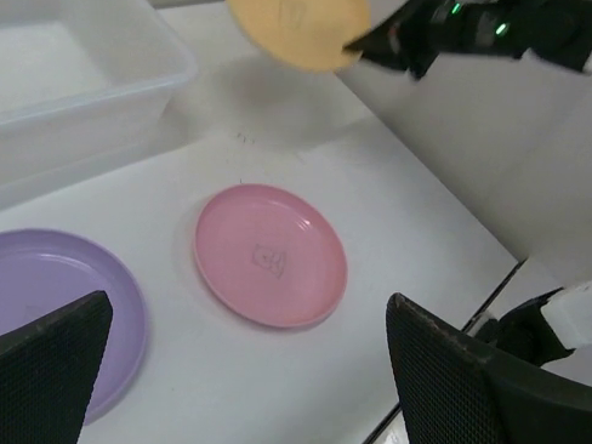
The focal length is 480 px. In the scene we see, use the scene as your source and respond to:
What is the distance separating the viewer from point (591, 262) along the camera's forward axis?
2.498 ft

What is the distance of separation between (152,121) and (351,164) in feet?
1.064

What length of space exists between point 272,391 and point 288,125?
42.4 cm

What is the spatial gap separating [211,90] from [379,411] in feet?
1.677

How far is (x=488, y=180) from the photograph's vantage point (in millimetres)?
818

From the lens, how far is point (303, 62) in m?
0.592

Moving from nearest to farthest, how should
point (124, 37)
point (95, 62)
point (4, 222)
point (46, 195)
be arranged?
point (4, 222) < point (46, 195) < point (124, 37) < point (95, 62)

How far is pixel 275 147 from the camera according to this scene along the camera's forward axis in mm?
718

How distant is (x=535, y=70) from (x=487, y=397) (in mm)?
748

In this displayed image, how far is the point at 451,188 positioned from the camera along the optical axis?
85.3 centimetres

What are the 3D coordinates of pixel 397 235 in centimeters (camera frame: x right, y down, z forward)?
(14.9, 2.1, 71.6)

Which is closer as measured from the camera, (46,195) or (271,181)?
(46,195)

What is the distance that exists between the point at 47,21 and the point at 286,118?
1.222 ft

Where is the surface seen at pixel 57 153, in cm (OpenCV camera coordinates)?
(-25.8, -7.4, 50.3)

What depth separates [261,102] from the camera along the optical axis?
76.5 cm

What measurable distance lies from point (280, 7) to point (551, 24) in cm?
31.6

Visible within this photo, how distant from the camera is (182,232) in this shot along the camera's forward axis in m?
0.557

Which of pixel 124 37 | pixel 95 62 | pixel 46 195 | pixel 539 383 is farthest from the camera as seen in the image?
pixel 95 62

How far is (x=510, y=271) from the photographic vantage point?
0.783 m

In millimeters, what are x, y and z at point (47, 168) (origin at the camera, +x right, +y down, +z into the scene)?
(-278, -61, 517)

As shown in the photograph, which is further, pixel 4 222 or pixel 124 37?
pixel 124 37

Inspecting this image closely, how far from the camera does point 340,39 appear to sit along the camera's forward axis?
0.635 metres

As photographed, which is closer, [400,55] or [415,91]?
[400,55]
